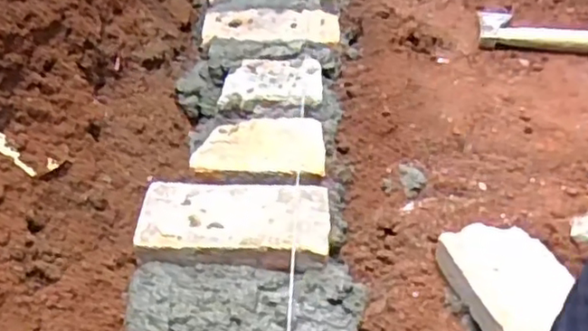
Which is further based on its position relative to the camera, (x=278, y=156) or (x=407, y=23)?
(x=407, y=23)

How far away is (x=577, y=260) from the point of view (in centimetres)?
79.7

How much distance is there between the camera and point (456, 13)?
1268 millimetres

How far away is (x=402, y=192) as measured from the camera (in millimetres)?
898

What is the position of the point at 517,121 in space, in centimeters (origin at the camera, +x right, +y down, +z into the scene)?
(33.1, -6.5, 100.1)

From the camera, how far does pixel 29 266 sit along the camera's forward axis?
0.678 m

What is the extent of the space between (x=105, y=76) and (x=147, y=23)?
149mm

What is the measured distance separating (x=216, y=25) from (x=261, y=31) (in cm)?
7.8

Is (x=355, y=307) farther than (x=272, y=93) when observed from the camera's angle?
No

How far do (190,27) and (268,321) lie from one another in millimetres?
634

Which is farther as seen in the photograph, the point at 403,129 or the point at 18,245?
the point at 403,129

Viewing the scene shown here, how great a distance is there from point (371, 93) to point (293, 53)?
0.139 m

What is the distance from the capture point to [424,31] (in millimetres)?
1130

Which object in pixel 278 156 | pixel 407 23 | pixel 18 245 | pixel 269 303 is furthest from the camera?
pixel 407 23

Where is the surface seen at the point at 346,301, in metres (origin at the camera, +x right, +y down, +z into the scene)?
(0.058, 0.151, 0.746)

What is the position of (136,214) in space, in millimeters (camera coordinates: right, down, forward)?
(-196, 61, 831)

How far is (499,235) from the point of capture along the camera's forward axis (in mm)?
783

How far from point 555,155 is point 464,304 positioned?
0.318 metres

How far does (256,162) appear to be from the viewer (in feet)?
2.795

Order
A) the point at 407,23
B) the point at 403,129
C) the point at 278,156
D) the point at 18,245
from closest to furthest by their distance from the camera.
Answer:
the point at 18,245 → the point at 278,156 → the point at 403,129 → the point at 407,23

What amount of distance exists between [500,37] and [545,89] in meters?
0.126

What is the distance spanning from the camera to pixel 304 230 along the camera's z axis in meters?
0.767

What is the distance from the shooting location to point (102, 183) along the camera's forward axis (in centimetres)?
79.7
